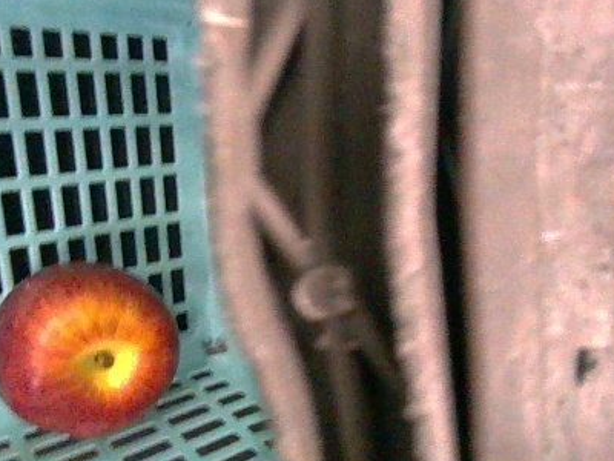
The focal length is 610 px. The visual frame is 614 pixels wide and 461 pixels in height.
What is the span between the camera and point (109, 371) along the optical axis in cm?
27.8

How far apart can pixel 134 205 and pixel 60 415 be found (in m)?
0.112

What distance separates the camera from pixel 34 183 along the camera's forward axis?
0.302 m

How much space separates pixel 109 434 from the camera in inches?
11.62

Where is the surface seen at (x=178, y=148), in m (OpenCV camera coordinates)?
(-0.069, -0.044, 0.342)

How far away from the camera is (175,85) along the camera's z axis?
13.28 inches

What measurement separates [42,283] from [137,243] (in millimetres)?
60

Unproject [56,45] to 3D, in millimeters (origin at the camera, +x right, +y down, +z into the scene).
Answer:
(-116, -86, 300)

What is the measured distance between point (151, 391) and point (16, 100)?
0.147 m

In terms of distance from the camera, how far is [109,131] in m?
0.320

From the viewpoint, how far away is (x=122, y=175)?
1.068ft

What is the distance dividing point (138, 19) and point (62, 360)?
17.0 cm

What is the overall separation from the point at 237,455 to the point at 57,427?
80mm

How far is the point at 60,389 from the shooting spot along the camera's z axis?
270 mm

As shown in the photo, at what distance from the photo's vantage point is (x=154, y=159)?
0.334 meters

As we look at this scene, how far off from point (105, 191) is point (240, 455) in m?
0.148

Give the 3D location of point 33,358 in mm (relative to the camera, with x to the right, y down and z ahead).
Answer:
(-116, 55, 268)

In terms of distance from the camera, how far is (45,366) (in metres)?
0.268
